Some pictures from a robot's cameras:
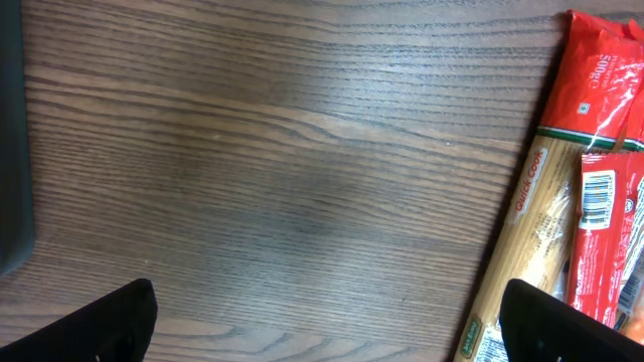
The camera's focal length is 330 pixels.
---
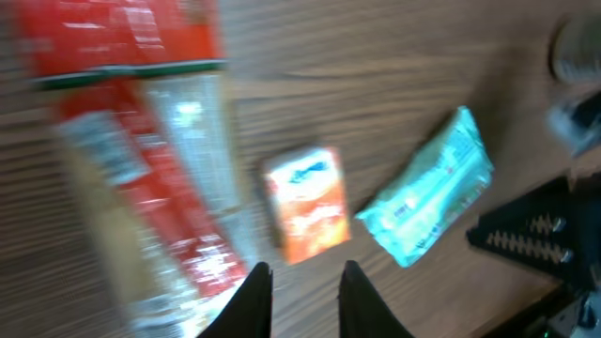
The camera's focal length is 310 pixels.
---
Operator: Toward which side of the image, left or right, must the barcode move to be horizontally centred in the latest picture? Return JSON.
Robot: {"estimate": "right"}
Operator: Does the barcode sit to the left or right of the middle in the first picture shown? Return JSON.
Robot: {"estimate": "right"}
